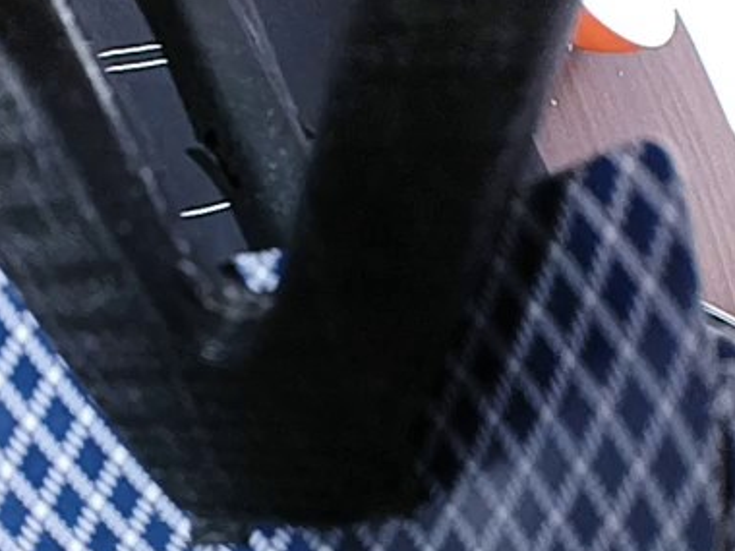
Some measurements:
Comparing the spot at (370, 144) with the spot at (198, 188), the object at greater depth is the spot at (198, 188).
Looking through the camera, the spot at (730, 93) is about 47.2 cm away.
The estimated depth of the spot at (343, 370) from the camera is 3.7 cm.
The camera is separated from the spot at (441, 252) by 3.3 cm.
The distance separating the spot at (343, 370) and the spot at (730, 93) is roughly 55.1 cm.
